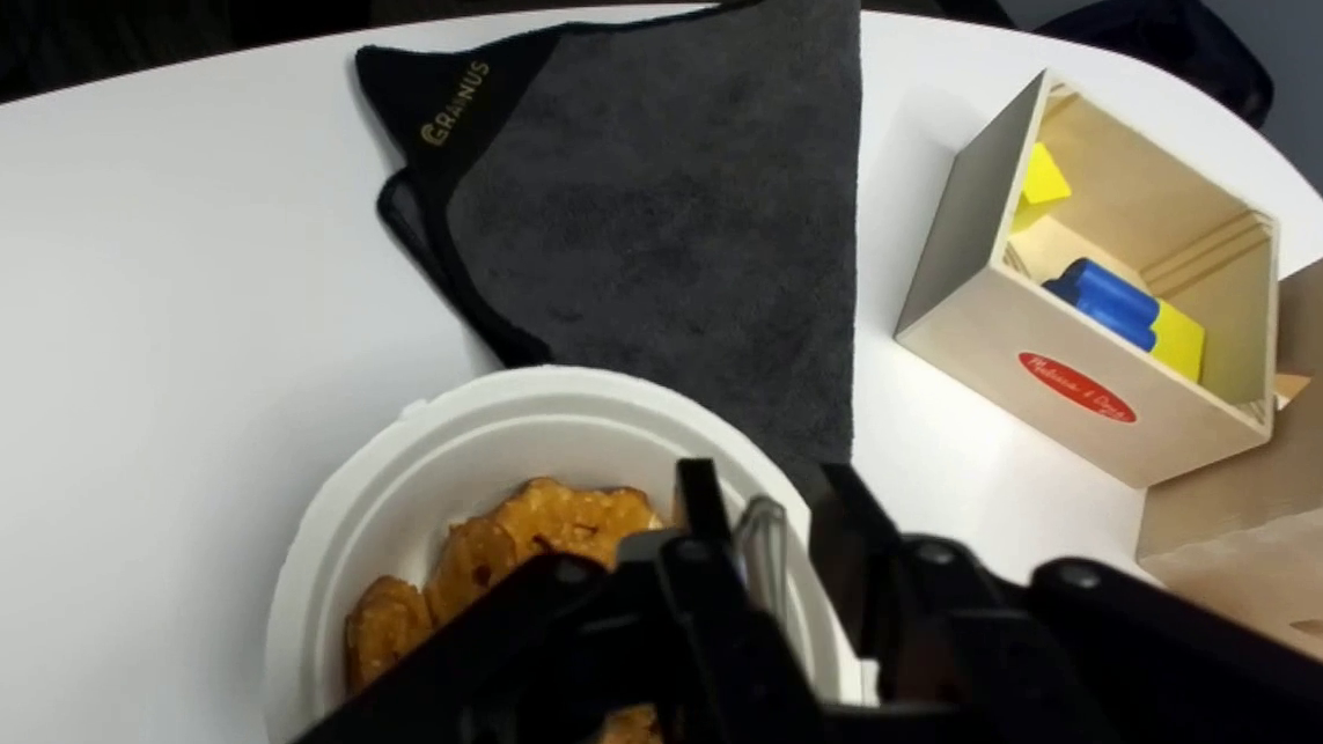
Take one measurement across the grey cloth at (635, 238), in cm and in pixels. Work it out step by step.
True size: about 18.0 cm
Opposite edges: (422, 233), (854, 244)
Size in pixels = sqrt((854 - 422)^2 + (244 - 233)^2) = 432 px
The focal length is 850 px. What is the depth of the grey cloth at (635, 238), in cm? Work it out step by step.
Depth = focal length * true size / size in pixels = 850 * 18.0 / 432 = 35.4 cm
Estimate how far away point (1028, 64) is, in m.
0.48
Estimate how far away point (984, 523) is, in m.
0.34
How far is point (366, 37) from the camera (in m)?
0.34
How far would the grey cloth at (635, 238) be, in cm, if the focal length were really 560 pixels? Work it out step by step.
Depth = focal length * true size / size in pixels = 560 * 18.0 / 432 = 23.3 cm
